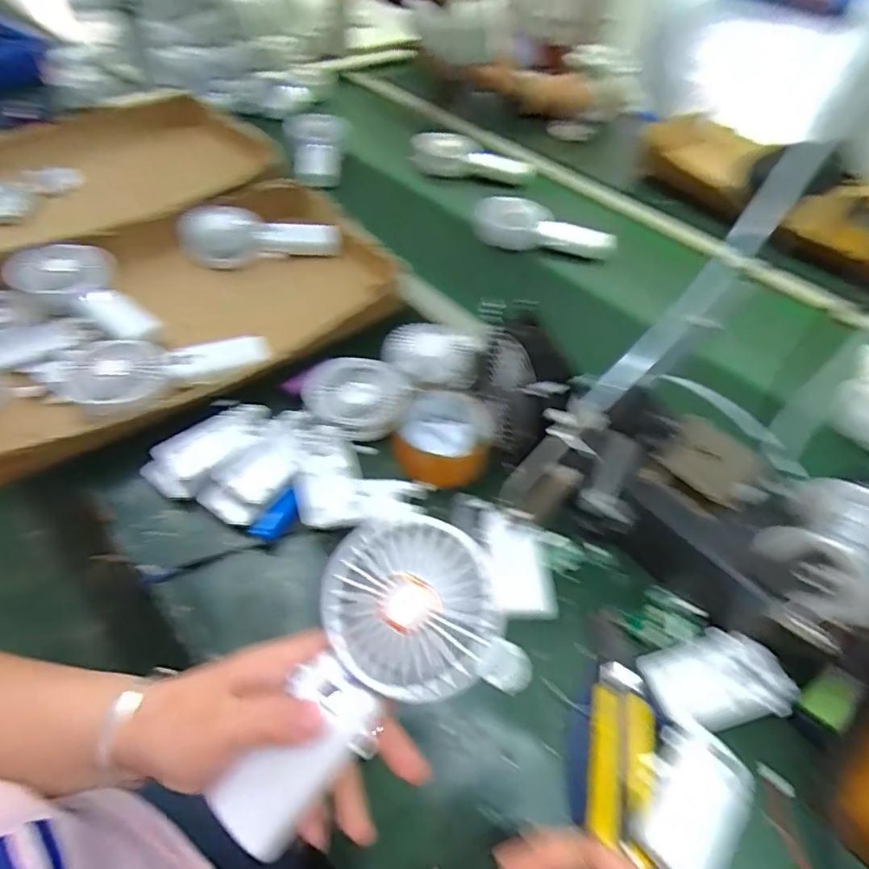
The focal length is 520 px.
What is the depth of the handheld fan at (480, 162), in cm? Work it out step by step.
Endpoints: (411, 153), (534, 167)
True size ≈ 21.5 cm
Size in the image = √((534 - 411)² + (167 - 153)²) = 124 px
Depth = focal length · true size / size in the image = 520 · 21.5 / 124 = 90.2 cm
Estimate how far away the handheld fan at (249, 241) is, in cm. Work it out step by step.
Endpoints: (177, 237), (340, 237)
True size ≈ 21.5 cm
Size in the image = 340 - 177 = 163 px
Depth = focal length · true size / size in the image = 520 · 21.5 / 163 = 68.6 cm
